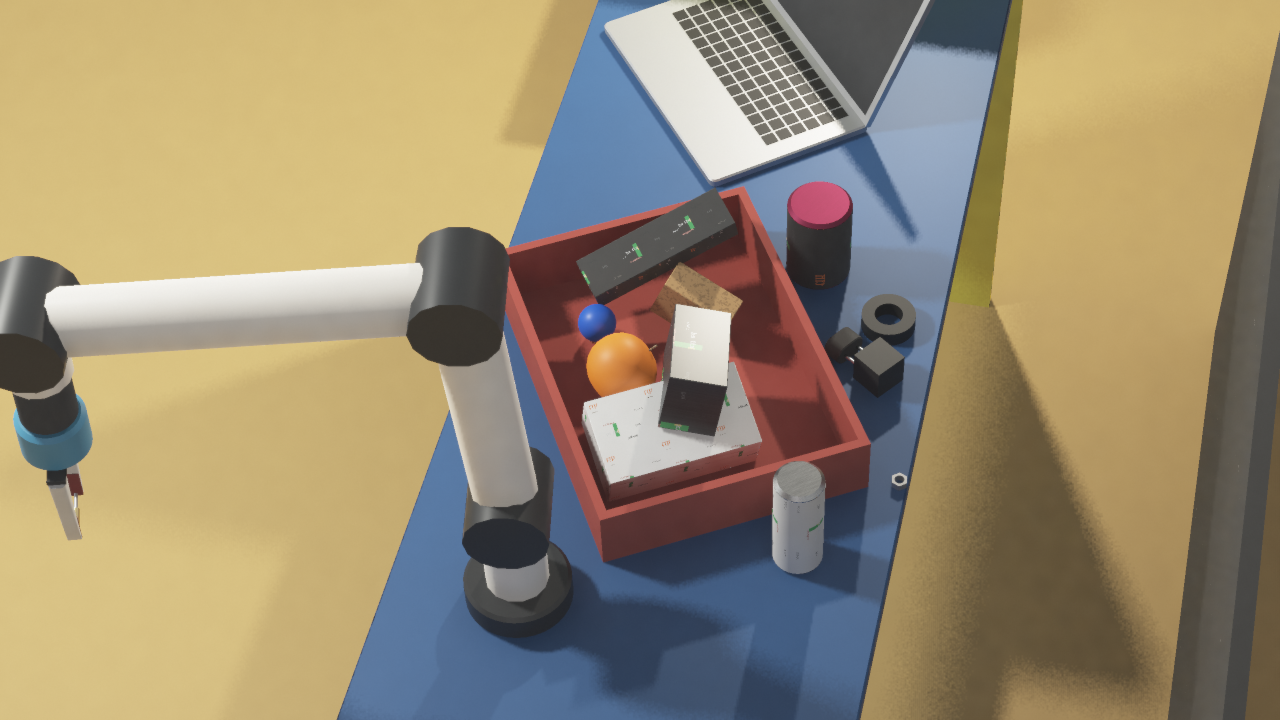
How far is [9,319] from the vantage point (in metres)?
2.27

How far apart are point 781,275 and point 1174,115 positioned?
140.6 cm

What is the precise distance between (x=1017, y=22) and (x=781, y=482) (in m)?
1.02

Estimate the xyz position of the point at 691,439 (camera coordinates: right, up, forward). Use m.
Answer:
(0.055, -0.085, 2.687)

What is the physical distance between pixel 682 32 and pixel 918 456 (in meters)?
0.77

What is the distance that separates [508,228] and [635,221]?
40.95 inches

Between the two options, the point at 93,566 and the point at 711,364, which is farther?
the point at 93,566

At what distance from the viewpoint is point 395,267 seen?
7.476 feet

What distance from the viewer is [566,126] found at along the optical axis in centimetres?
309.1

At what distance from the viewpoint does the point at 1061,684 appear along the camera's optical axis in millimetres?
3341

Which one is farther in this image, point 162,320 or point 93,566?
point 93,566

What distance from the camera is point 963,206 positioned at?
298.3 centimetres

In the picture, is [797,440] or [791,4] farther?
[791,4]

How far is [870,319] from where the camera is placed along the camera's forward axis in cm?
285.0

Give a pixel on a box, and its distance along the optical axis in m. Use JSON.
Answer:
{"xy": [695, 370], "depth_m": 2.651}

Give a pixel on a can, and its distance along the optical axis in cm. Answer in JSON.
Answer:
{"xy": [819, 235], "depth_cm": 283.1}

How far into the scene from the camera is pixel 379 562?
3.51 metres

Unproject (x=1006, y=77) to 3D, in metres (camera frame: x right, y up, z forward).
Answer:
(0.494, 0.381, 3.408)

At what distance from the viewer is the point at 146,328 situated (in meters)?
2.28
